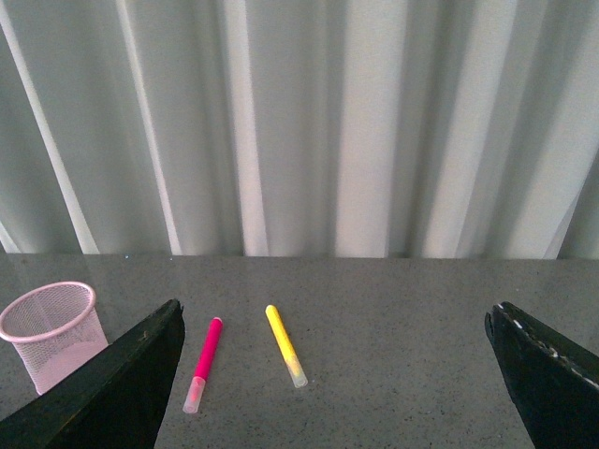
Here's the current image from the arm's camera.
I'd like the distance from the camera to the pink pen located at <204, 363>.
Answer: Approximately 43.7 centimeters.
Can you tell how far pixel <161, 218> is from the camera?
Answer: Around 67.7 centimeters.
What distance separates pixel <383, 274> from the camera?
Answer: 61.4 centimeters.
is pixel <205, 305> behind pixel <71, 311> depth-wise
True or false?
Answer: True.
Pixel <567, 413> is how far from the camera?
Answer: Close to 7.3 centimeters.
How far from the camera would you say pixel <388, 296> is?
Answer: It's about 56.3 centimeters away.
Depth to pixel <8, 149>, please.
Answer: Around 58.8 centimeters.
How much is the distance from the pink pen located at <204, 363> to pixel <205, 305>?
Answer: Approximately 12.0 centimeters.
